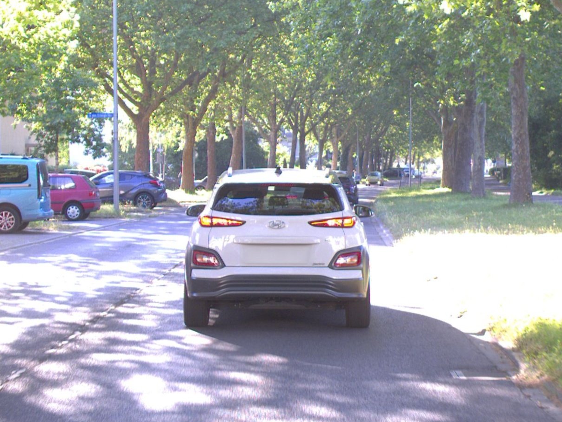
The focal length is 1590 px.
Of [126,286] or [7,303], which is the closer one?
[7,303]

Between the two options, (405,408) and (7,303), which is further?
(7,303)

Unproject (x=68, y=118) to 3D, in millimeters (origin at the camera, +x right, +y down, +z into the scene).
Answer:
(-6702, -2912, 50373)

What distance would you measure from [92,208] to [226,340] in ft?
111

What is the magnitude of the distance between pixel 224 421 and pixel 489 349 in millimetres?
4847

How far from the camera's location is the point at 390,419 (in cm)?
997

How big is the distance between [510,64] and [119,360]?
103 ft

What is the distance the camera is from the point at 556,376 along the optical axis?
1145cm

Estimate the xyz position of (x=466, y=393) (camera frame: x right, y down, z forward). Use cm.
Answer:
(129, 126, 1106)

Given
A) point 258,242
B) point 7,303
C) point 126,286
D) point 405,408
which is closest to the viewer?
point 405,408

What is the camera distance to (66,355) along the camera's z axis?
44.1 feet

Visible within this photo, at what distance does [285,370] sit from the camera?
1244cm

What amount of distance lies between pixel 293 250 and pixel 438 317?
315 centimetres

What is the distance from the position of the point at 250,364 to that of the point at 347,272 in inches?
81.7

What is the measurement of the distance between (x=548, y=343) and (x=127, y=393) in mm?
3724

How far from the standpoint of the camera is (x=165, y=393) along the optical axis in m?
11.1

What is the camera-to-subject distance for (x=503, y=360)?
13241mm

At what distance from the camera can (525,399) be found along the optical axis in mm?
10800

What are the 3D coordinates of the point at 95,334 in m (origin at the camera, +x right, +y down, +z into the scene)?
(-1.77, 1.17, 15.27)

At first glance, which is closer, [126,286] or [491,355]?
[491,355]

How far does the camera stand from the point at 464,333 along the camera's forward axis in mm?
15469

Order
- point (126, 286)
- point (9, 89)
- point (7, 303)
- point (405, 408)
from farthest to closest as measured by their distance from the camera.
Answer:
point (9, 89)
point (126, 286)
point (7, 303)
point (405, 408)

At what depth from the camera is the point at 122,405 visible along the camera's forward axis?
1034cm
